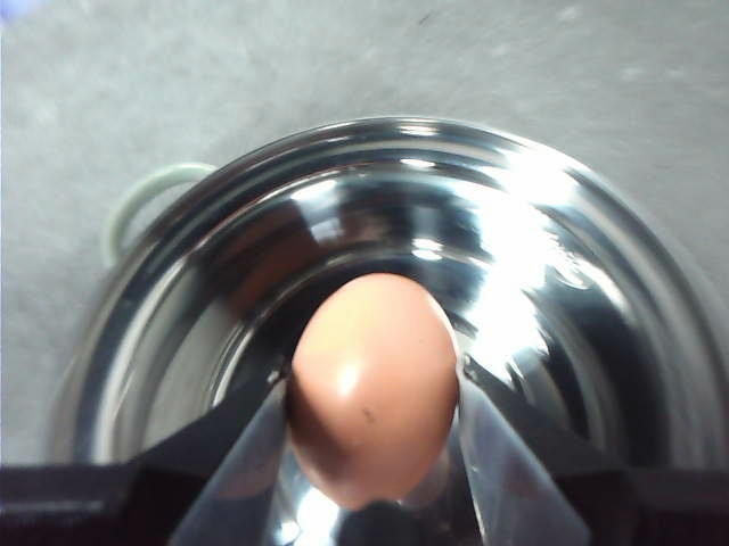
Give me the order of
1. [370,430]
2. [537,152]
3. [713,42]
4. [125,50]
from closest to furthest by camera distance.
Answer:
[370,430]
[537,152]
[713,42]
[125,50]

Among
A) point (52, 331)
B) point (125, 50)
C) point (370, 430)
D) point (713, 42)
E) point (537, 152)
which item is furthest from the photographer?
point (125, 50)

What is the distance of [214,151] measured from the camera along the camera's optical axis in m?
0.414

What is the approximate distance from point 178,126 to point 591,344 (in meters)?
0.373

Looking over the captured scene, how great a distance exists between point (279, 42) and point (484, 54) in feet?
0.598

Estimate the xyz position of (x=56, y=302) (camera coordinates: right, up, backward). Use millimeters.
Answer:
(-227, -22, -370)

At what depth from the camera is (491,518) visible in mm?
105

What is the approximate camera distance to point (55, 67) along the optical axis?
48.9 centimetres

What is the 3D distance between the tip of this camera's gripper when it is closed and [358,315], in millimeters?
19

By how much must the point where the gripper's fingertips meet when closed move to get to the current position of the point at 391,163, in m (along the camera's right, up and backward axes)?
(0.007, 0.070, -0.074)

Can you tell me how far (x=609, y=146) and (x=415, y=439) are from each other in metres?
0.327

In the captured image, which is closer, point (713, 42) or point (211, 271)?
point (211, 271)

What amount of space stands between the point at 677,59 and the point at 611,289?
31.0 centimetres

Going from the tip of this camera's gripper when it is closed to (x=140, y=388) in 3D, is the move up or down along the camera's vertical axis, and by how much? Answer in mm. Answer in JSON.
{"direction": "down", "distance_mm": 20}

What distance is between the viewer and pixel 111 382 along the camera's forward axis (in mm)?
196

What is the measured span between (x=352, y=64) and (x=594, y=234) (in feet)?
1.044

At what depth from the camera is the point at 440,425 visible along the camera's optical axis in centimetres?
11.8

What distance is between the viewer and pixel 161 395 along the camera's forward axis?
207 mm

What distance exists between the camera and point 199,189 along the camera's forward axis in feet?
0.690

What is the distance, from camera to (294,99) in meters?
0.431

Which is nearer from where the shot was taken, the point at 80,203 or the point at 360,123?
the point at 360,123

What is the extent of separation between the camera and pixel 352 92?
0.426m

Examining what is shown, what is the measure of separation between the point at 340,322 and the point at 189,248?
4.30 inches

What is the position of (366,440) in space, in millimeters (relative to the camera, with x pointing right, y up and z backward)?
(-2, -36, -110)

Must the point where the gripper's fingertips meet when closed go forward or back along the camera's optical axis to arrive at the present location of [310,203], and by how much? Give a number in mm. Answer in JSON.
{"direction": "forward", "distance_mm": 84}

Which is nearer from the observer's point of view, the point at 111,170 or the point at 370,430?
the point at 370,430

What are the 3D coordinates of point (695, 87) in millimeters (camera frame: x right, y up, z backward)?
(239, 137, -382)
